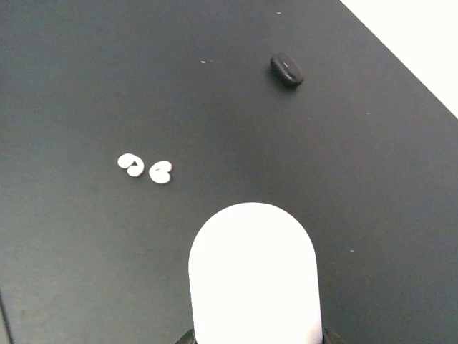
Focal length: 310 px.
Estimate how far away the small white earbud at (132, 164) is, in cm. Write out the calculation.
Physical size ≈ 3.2 cm
Edges: (121, 154), (141, 173)
Apparent size = sqrt((141 - 121)^2 + (173 - 154)^2) = 28 px
Depth = focal length * physical size / apparent size = 310 * 3.2 / 28 = 35.4 cm
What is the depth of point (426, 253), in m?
0.399
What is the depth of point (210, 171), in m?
0.378
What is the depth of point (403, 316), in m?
0.347
